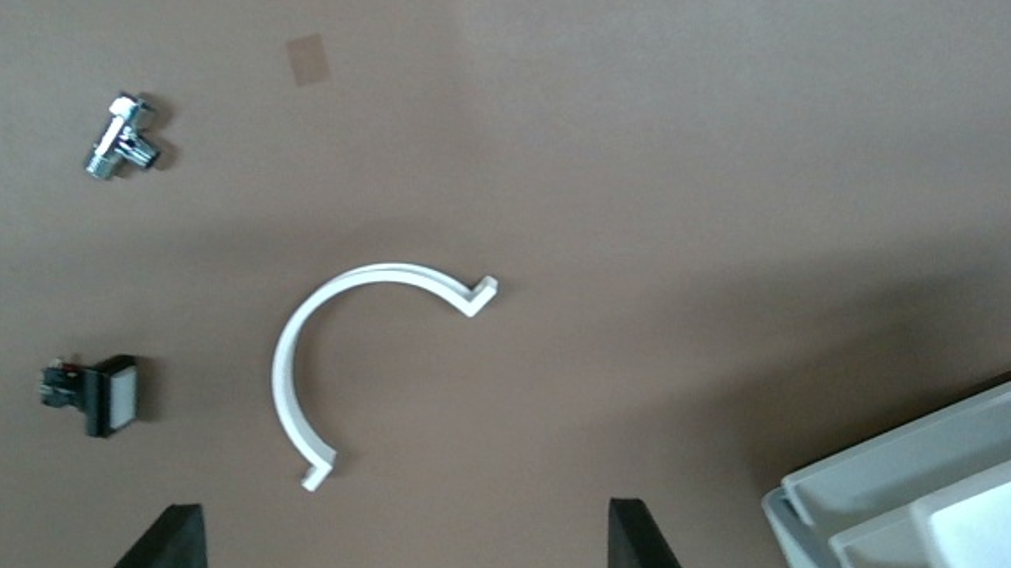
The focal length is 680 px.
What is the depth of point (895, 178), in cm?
46.4
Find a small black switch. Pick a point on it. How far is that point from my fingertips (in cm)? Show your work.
Where the fingertips would meet: pixel (411, 514), depth ~ 16.4 cm
Small black switch: pixel (99, 394), depth ~ 45.4 cm
Forward = object depth - fingertip depth = 45.4 - 16.4 = 29.0 cm
Right of the fingertips ~ -22.8 cm
Down from the fingertips ~ 3.0 cm
Total distance = sqrt(forward**2 + right**2 + down**2) = sqrt(29.0**2 + (-22.8)**2 + 3.0**2) = 37.0 cm
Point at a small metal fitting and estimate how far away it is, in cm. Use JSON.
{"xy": [116, 139], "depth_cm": 44.0}
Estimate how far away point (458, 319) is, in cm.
47.9
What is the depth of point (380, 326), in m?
0.479
